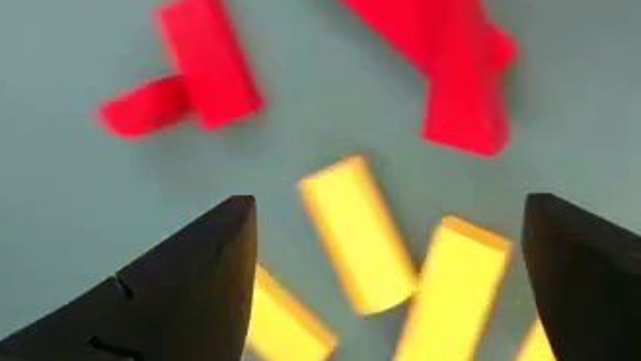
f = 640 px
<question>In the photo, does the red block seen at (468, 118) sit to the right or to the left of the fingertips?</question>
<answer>Right.</answer>
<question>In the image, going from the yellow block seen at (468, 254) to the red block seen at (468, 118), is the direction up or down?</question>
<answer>Up.</answer>
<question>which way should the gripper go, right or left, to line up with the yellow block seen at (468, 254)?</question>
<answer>Right.</answer>
